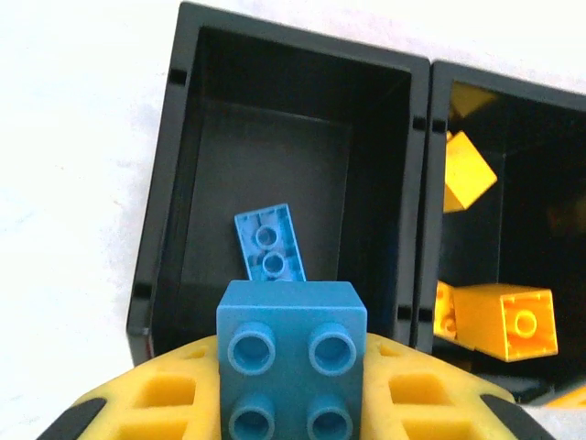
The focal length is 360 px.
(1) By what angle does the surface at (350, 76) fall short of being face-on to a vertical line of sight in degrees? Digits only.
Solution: 90
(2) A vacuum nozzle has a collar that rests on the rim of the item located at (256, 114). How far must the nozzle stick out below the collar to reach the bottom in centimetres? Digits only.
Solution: 7.6
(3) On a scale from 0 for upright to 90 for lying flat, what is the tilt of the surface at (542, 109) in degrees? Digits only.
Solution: 2
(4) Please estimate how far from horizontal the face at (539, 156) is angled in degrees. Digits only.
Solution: 90
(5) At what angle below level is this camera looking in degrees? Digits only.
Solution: 77
